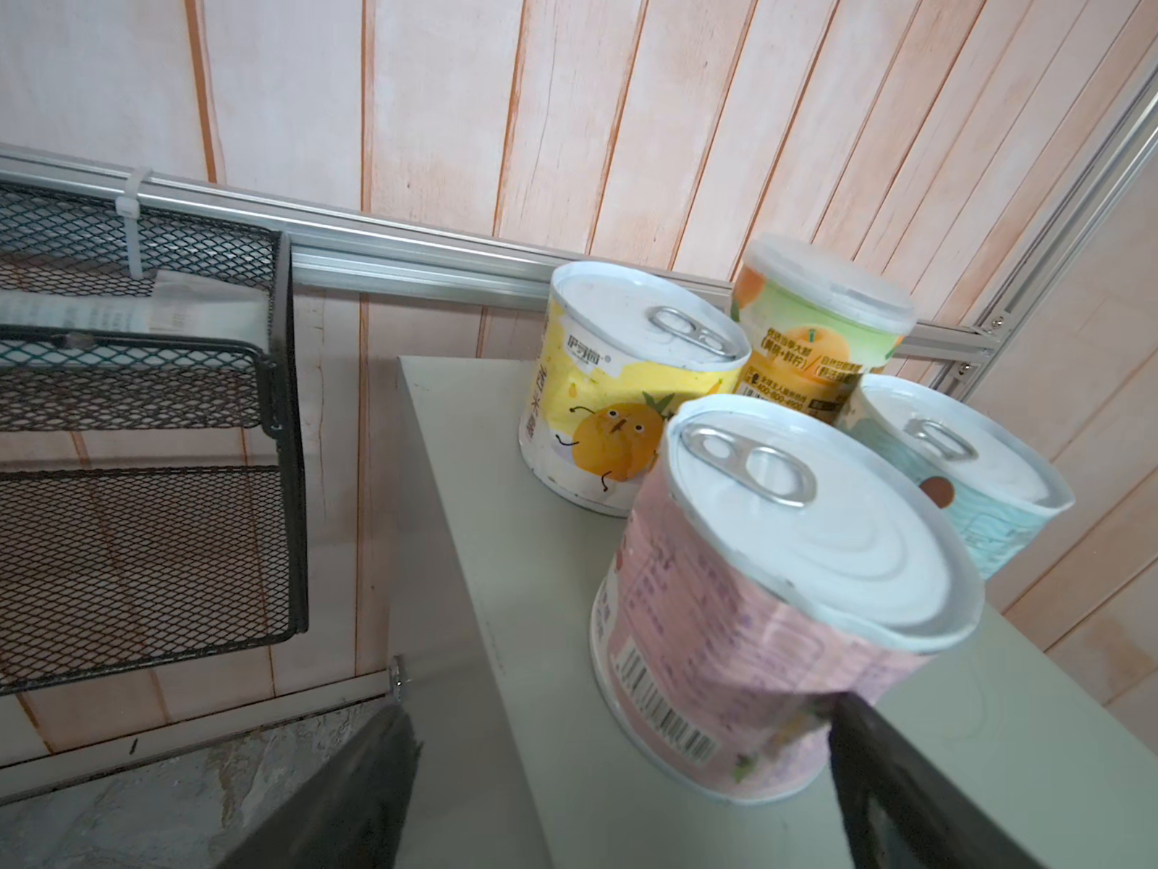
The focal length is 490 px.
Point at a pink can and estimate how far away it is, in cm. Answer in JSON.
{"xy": [791, 581], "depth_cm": 8.8}
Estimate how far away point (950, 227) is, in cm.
51.3
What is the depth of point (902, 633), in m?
0.083
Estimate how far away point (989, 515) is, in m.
0.150
